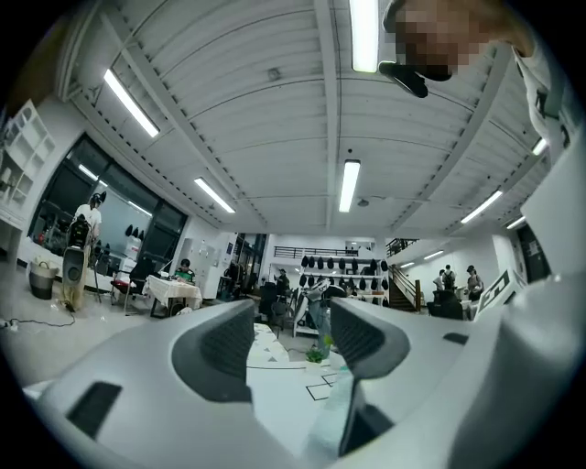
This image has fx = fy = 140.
(1) Please determine how far apart the surface at (204, 121) and the surface at (179, 201) are. Measure in meters.
Solution: around 2.59m
(2) Checking: how far is the surface at (382, 161) from my camera right now? Measure in meters.
Solution: around 1.76m
(3) Check if the surface at (204, 121) is closer to camera than the surface at (179, 201). Reply YES or NO.
Solution: YES
(4) I need to know which of the surface at (358, 208) and the surface at (315, 245) is farther from the camera.
Solution: the surface at (315, 245)
(5) In terms of distance to the camera, which is greater: the surface at (253, 249) or the surface at (398, 138)?
Solution: the surface at (253, 249)
(6) Please determine how far apart the surface at (398, 138) and the surface at (315, 245) are. Measure in meters.
Solution: around 3.97m
